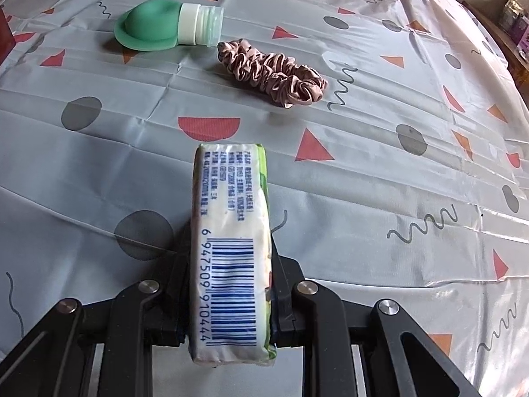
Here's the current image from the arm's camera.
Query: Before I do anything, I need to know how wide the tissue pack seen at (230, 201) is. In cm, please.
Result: 2.5 cm
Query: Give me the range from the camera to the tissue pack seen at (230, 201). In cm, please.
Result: 8.6 cm
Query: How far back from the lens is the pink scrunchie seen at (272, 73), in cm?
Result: 18.1 cm
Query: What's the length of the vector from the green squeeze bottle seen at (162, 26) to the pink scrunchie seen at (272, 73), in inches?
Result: 3.6 in
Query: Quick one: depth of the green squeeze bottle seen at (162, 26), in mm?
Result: 185 mm
